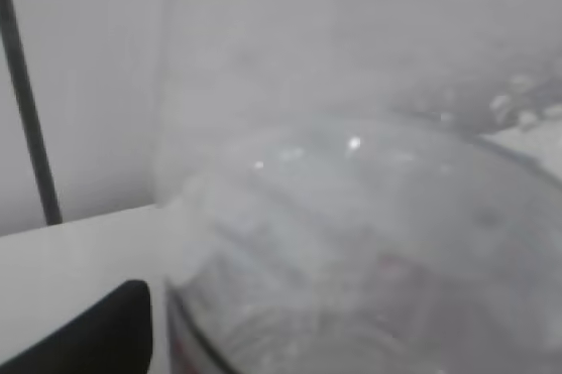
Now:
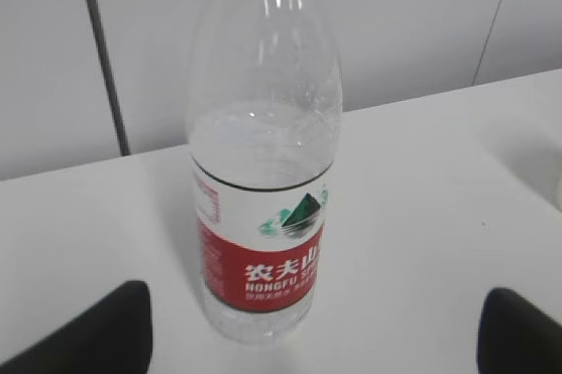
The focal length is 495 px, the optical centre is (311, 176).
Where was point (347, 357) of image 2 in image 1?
out of view
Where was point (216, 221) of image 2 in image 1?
out of view
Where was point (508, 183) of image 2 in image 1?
out of view
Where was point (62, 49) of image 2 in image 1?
out of view
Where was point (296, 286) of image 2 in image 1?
out of view
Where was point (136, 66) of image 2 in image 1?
[79, 74]
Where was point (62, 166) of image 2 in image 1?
out of view
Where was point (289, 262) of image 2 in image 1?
out of view
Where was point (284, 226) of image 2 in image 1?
out of view
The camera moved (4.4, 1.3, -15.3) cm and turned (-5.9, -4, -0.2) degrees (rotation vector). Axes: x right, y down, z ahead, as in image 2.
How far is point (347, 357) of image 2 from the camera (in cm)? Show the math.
In image 1: out of view, so can't triangulate
Estimated depth ≈ 28.7 cm
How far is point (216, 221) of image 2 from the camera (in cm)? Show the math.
In image 1: out of view, so can't triangulate
Estimated depth ≈ 22.7 cm
